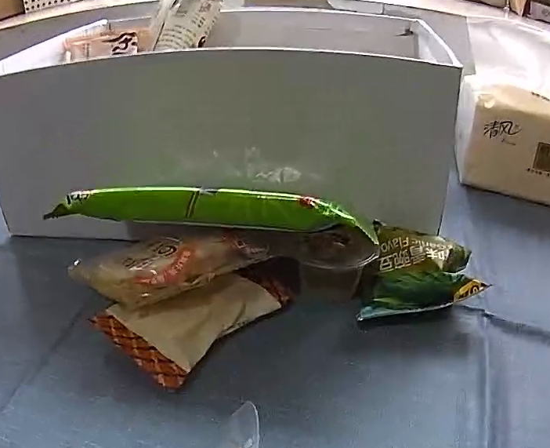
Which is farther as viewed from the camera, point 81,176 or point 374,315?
point 81,176

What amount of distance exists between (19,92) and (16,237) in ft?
0.368

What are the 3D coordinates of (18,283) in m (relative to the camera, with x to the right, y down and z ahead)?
(-0.156, 0.030, 0.263)

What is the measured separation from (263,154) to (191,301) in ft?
0.285

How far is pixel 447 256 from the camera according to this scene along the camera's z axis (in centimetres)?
22.8

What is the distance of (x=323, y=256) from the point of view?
0.745 feet

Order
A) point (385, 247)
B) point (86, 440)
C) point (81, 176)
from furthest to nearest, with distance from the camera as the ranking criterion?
point (81, 176)
point (385, 247)
point (86, 440)

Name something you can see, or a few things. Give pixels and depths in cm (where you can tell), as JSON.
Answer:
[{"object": "white box", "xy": [218, 136], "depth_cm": 25.1}, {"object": "clear plastic tub", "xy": [331, 268]}, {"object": "green snack bag", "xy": [210, 209], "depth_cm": 20.0}]

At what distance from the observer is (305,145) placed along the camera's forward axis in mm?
246

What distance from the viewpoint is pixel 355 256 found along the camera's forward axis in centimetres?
22.8

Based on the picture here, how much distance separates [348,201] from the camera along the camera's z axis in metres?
0.258

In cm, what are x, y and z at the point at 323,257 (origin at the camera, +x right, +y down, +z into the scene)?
(2.3, 1.6, 22.7)

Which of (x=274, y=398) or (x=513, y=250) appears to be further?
(x=513, y=250)

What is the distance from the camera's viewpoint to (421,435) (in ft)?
0.580

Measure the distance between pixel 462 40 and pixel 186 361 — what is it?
0.406 meters

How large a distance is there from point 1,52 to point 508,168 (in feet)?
2.015

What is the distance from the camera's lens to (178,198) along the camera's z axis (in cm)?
20.2

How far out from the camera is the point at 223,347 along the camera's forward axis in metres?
0.218
